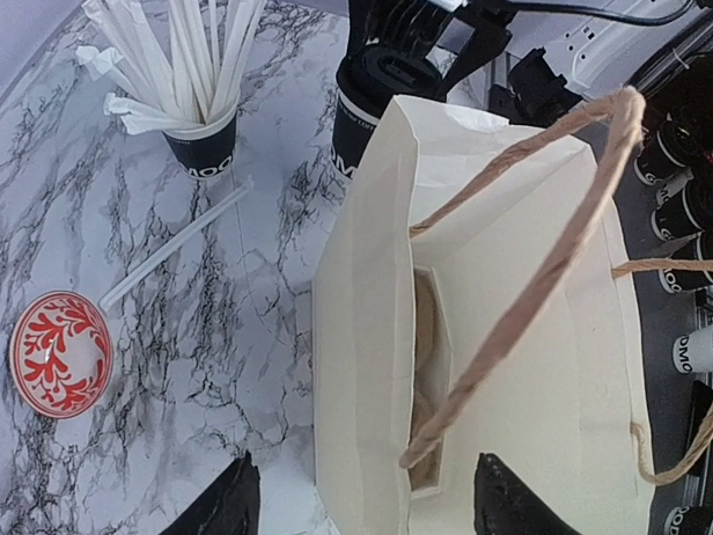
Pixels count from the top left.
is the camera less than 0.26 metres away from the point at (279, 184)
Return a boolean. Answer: false
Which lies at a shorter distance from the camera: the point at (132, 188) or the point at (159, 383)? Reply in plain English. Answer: The point at (159, 383) is nearer.
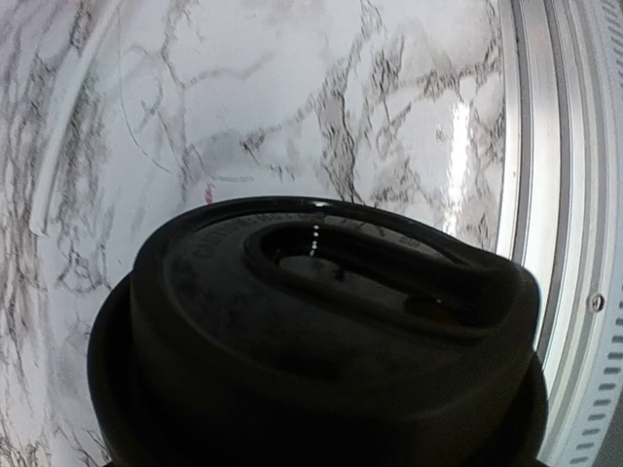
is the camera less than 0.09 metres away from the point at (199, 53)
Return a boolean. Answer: false
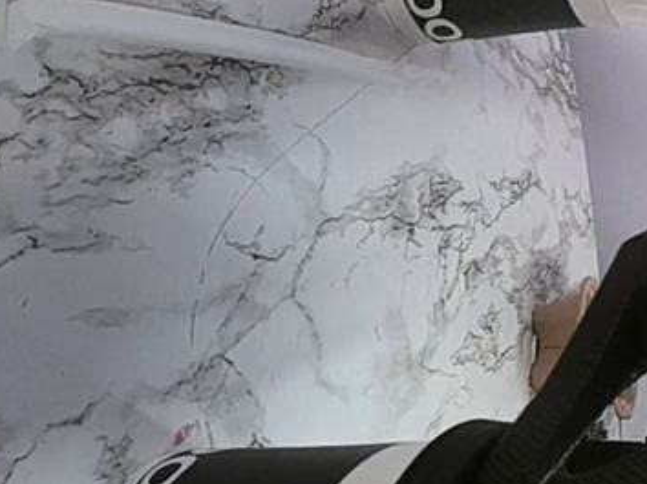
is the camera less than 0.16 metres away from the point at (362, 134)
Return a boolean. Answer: false
